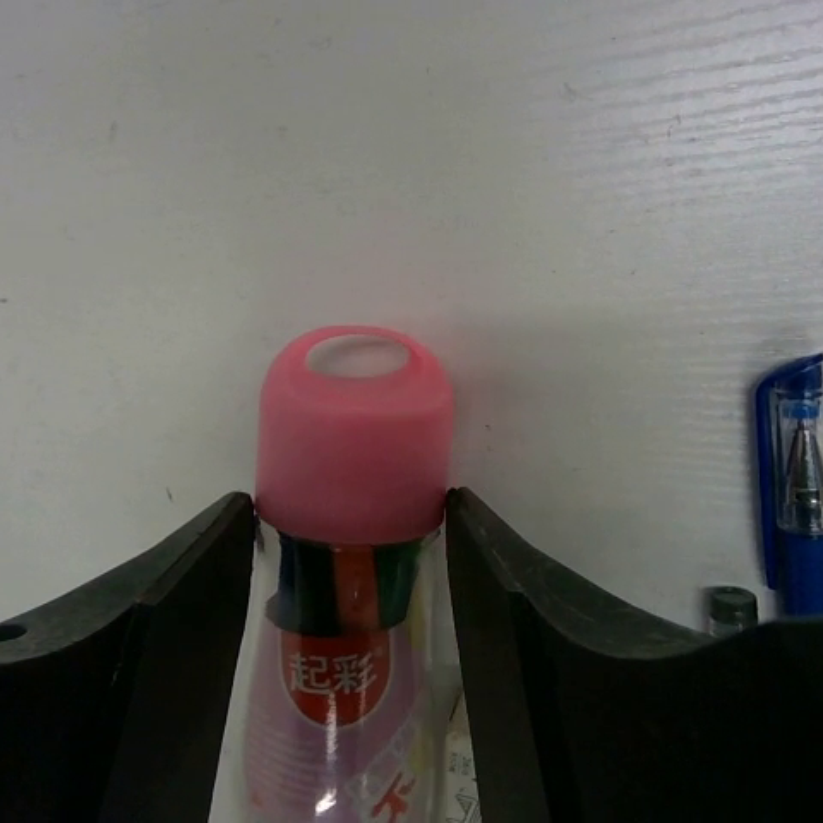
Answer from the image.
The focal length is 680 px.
the blue pen at pixel (x=799, y=513) horizontal side vs hand = right
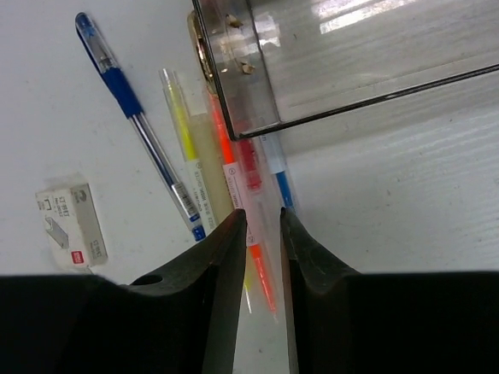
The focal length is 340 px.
the blue pen at pixel (x=101, y=57) horizontal side vs hand = left
